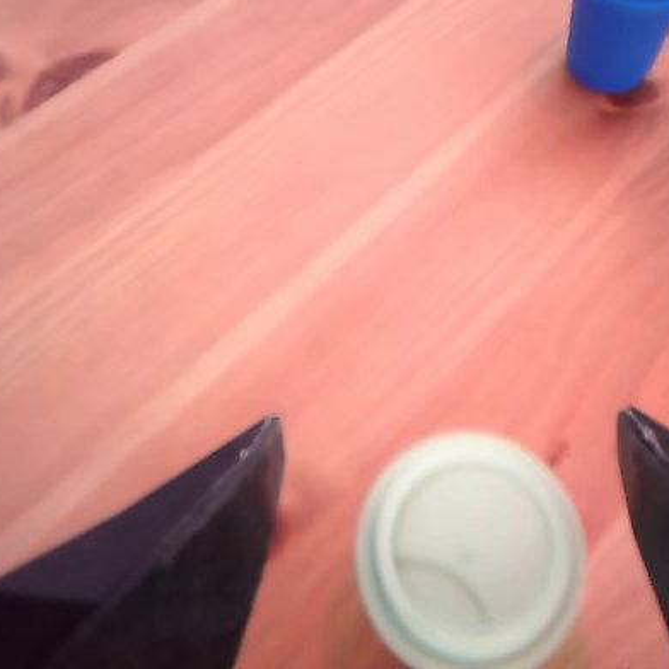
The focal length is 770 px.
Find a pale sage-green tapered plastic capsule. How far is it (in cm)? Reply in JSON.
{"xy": [468, 548], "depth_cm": 12.0}
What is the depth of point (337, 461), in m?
0.169
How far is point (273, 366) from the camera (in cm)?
18.1
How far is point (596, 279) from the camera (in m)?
0.194
